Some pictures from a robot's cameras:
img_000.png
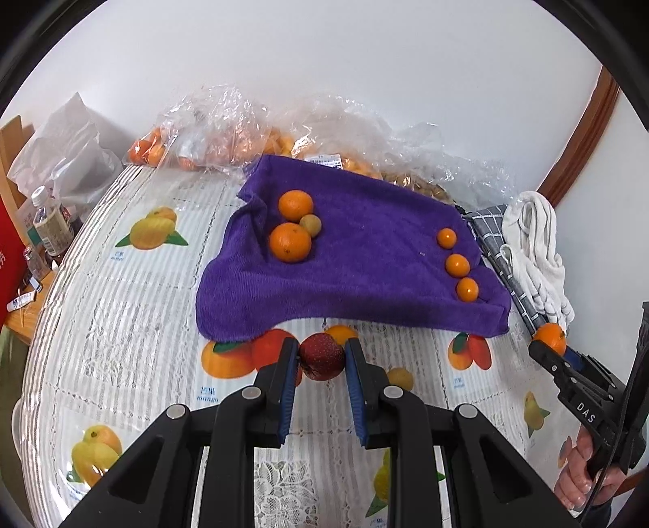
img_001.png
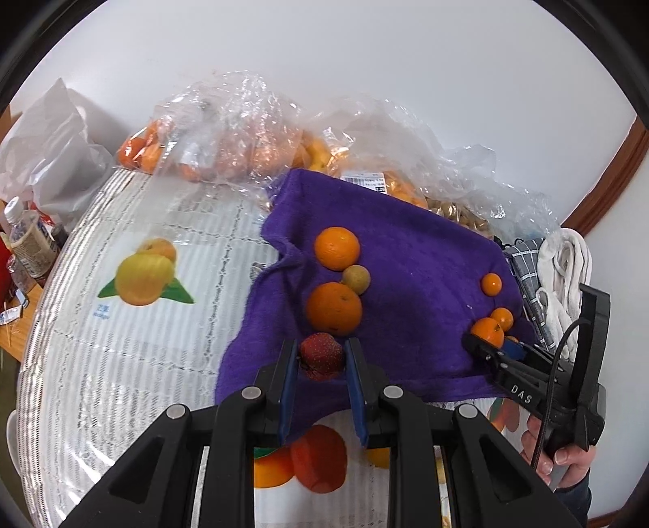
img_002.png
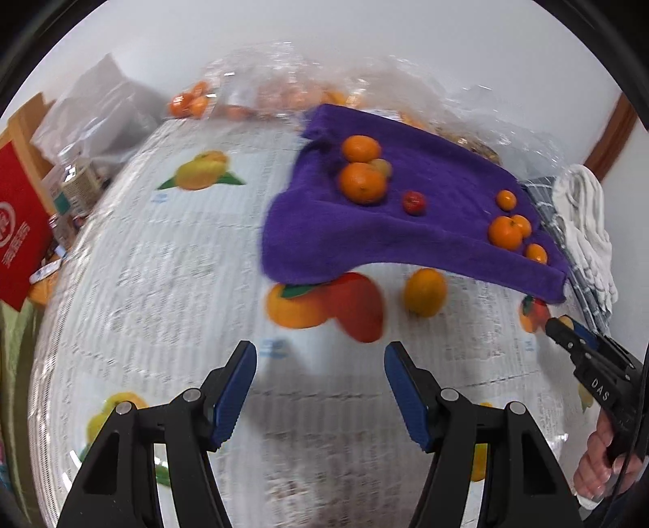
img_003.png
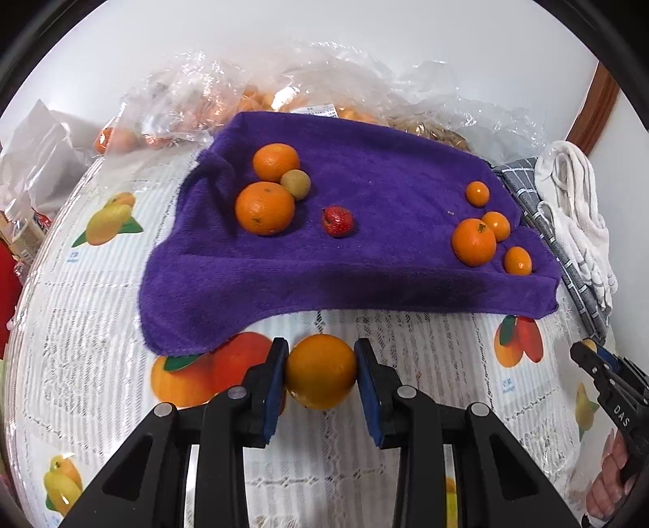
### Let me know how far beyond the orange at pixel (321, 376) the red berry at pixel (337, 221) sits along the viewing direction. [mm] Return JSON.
{"answer_mm": 72}

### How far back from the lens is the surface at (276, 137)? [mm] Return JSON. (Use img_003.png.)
{"answer_mm": 232}

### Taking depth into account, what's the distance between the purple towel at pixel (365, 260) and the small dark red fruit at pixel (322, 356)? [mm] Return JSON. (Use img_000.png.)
{"answer_mm": 184}

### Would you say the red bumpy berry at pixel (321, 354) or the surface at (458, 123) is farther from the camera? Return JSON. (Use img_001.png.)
{"answer": "surface at (458, 123)"}

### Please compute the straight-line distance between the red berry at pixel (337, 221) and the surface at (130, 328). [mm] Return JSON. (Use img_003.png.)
{"answer_mm": 160}

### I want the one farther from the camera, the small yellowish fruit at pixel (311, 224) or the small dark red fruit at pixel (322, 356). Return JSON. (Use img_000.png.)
{"answer": "small yellowish fruit"}

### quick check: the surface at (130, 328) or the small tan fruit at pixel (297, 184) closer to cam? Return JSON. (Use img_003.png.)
{"answer": "surface at (130, 328)"}

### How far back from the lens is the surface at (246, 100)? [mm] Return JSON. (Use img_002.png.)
{"answer_mm": 245}

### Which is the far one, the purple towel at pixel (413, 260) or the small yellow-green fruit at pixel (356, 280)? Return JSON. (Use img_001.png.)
{"answer": "purple towel"}

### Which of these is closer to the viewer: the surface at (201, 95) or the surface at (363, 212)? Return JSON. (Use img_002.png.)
{"answer": "surface at (363, 212)"}

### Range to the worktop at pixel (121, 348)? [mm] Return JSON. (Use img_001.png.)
{"answer_mm": 132}

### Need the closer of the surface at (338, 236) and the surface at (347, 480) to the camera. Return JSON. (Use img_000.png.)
{"answer": "surface at (347, 480)"}

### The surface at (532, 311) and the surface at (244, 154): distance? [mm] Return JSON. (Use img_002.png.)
{"answer_mm": 362}

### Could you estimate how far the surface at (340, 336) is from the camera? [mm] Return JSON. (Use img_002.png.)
{"answer_mm": 156}

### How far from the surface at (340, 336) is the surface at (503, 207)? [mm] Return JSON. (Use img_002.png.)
{"answer_mm": 313}

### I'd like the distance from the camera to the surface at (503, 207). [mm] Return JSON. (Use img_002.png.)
{"answer_mm": 277}

